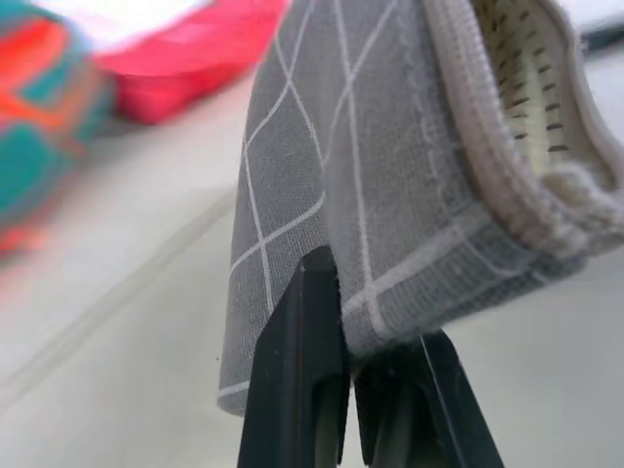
Q: Out of the surface at (x=355, y=166) and the surface at (x=334, y=16), which is closer in?
A: Looking at the surface at (x=355, y=166) and the surface at (x=334, y=16), what sits nearer the lens is the surface at (x=355, y=166).
Q: What's the depth to the surface at (x=289, y=171)? Round it.
A: The depth at the surface at (x=289, y=171) is 0.12 metres.
Q: How far does the surface at (x=355, y=166) sit from the surface at (x=79, y=331)? Round it.
A: Taking depth into account, the surface at (x=79, y=331) and the surface at (x=355, y=166) are 0.24 metres apart.
Q: What is the depth value of the surface at (x=393, y=247)? Round it.
A: Along the camera's viewing axis, the surface at (x=393, y=247) is 0.06 metres out.
Q: How far away does the surface at (x=411, y=285) sit from the point where this was shot? Round it.
A: Seen from the camera, the surface at (x=411, y=285) lies at a depth of 0.06 metres.
